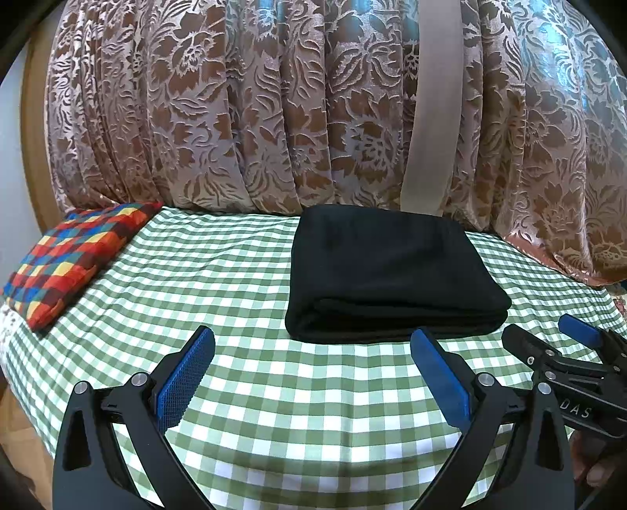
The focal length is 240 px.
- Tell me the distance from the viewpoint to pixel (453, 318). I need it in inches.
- 8.9 in.
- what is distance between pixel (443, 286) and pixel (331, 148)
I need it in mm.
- 300 mm.
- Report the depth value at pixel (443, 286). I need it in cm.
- 23.9 cm.
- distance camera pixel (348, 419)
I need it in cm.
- 17.5 cm.
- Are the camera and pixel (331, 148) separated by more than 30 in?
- No.
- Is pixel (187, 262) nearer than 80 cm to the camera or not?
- Yes.
